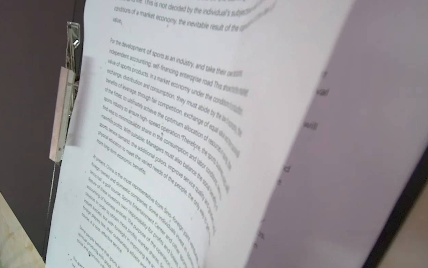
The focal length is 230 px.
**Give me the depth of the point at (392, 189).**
8.5 cm

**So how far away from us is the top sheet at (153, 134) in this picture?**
14.3 cm

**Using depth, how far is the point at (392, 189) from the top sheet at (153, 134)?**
11.9 cm

